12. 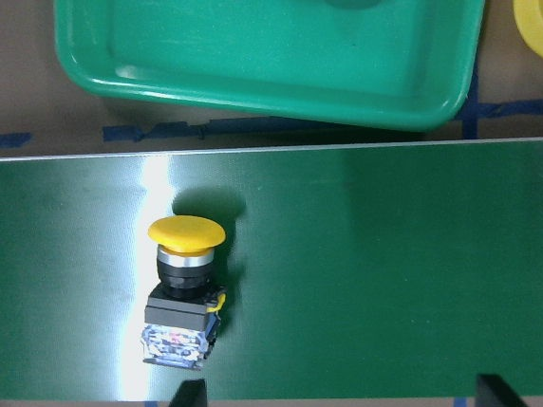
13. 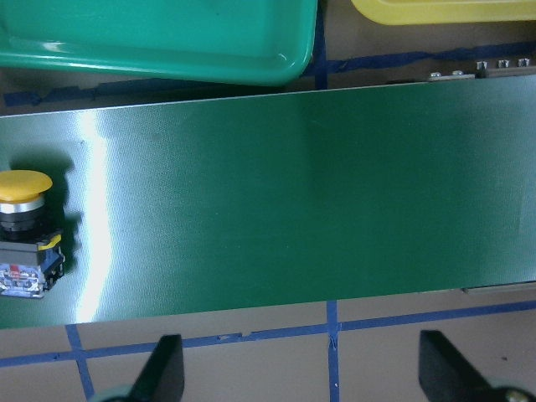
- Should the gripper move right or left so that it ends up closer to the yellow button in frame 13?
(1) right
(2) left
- (2) left
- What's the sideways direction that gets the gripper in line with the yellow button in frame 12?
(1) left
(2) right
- (1) left
